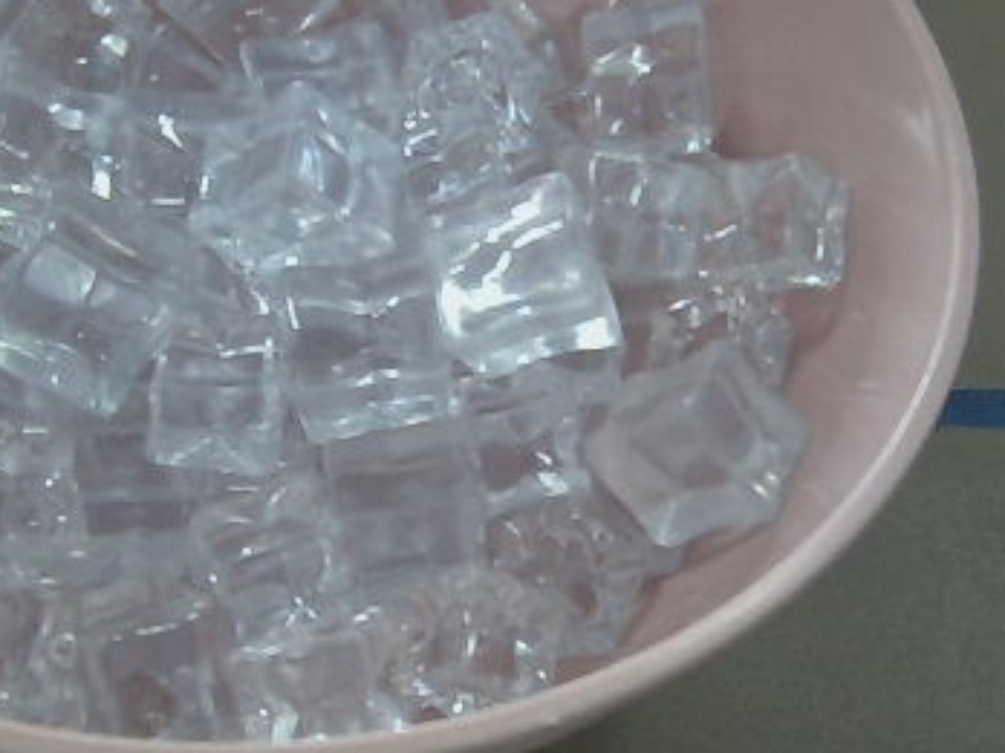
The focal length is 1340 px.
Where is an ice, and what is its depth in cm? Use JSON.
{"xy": [697, 445], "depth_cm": 20.1}
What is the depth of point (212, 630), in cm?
18.6
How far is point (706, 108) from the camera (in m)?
0.23
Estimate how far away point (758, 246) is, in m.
0.22
